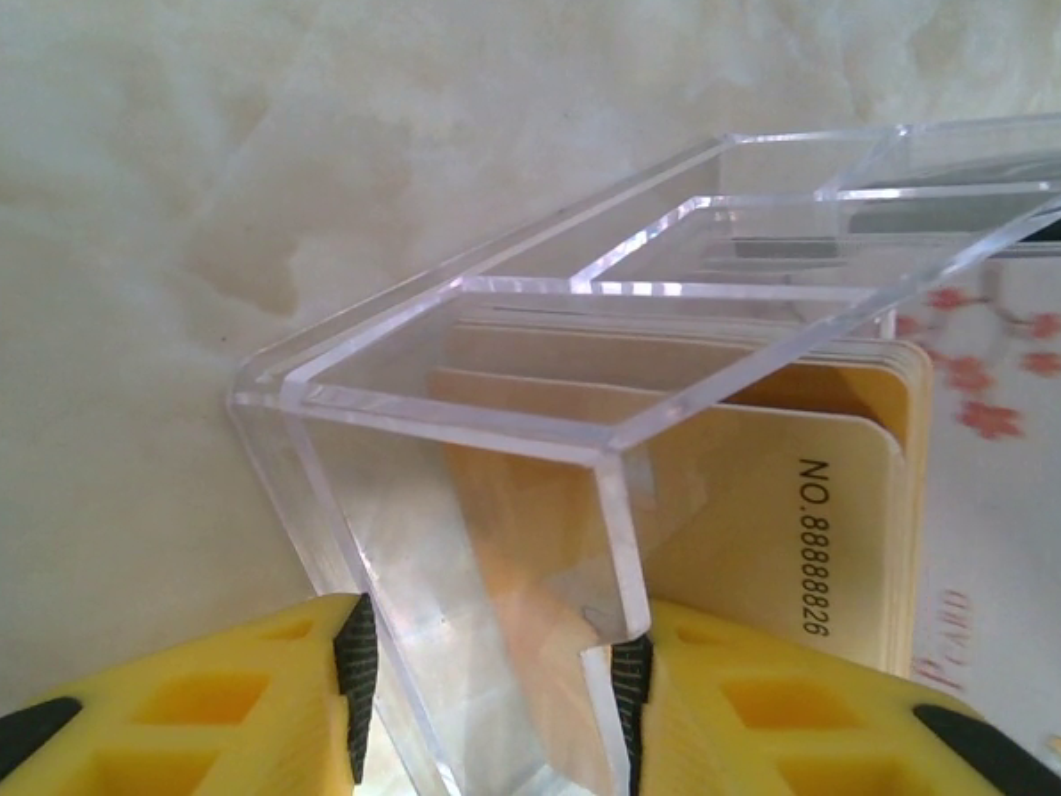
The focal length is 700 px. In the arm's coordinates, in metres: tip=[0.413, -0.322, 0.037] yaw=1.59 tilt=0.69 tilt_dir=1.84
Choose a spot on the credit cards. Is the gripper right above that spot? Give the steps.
Credit cards: pixel (768, 511)
Spot straight below the gripper: (414, 566)
Error right in the picture ≈ 0.014 m
Error up in the picture ≈ 0.025 m
Picture right, in the arm's axes = (cos(yaw), sin(yaw)) = (cos(1.59), sin(1.59)) = (-0.019, 1.000)
Picture up, in the arm's axes = (-sin(yaw), cos(yaw)) = (-1.000, -0.019)
Move = error right × picture right + error up × picture up = 0.014 × (-0.019, 1.000) + 0.025 × (-1.000, -0.019) = (-0.025, 0.014) m
Goal = tip + move = (0.413, -0.322) + (-0.025, 0.014) = (0.388, -0.308) m
Distance to move = √((-0.025)² + 0.014²) = 0.029 m
Lined up (within 0.02 m)? 0.029 ≥ 0.02, so no
